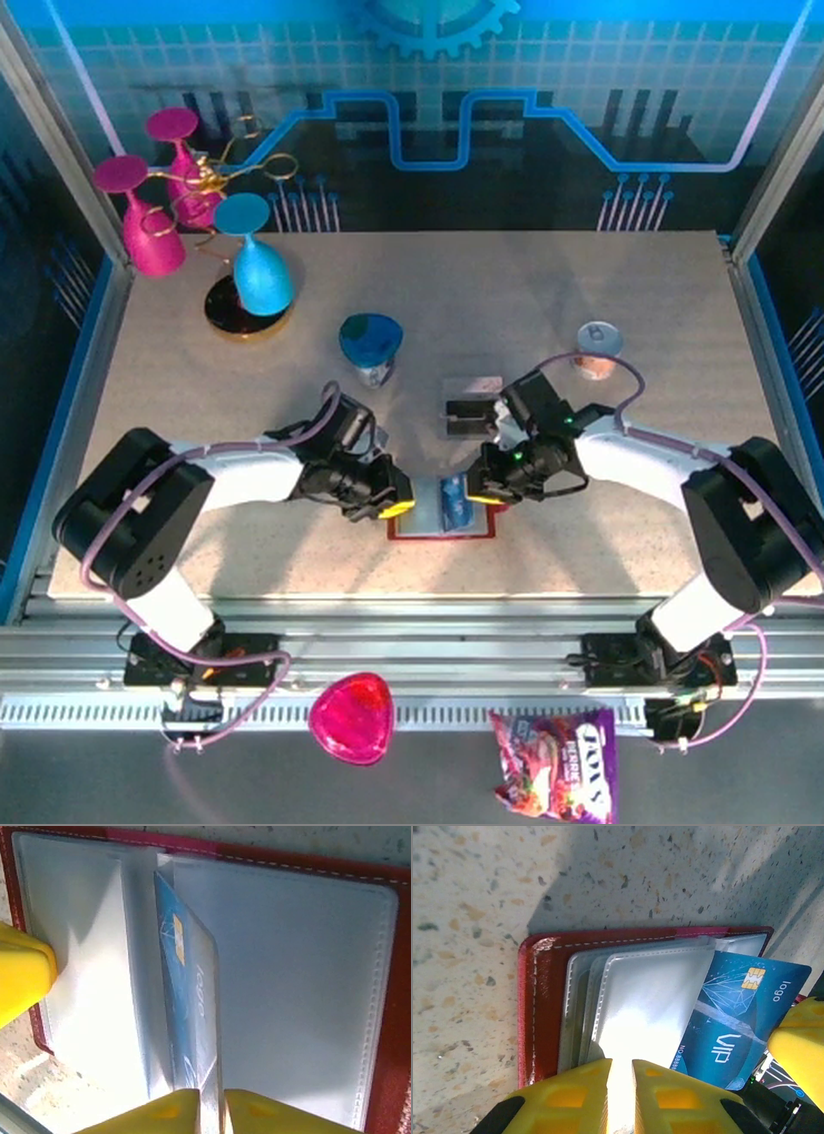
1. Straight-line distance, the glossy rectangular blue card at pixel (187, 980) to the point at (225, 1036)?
22mm
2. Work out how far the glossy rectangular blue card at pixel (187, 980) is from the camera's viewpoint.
112mm
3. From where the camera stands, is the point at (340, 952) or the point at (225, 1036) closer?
the point at (340, 952)
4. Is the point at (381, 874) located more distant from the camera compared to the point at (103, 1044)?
no
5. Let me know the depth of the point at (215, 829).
110mm
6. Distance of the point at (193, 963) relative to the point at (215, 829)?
35mm
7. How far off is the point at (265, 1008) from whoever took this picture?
112mm
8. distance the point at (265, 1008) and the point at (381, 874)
43mm
